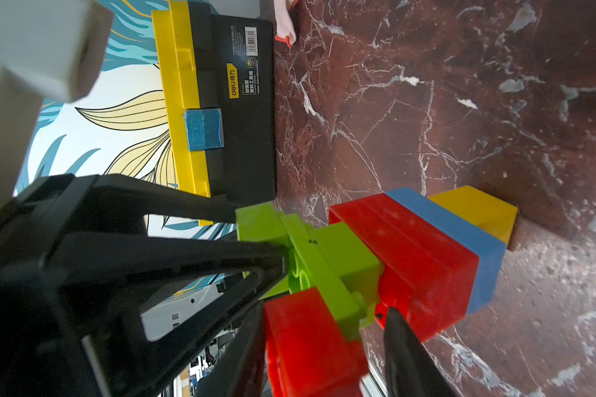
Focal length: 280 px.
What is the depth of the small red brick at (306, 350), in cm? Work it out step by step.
True size ≈ 2.9 cm
Edges: (267, 353), (363, 348)
Size in the image = √((363 − 267)² + (353 − 348)²) = 96 px
Depth = focal length × true size / size in the image = 280 × 2.9 / 96 = 8.5 cm
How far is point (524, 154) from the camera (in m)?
0.153
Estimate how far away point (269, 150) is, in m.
0.540
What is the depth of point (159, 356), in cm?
10.4
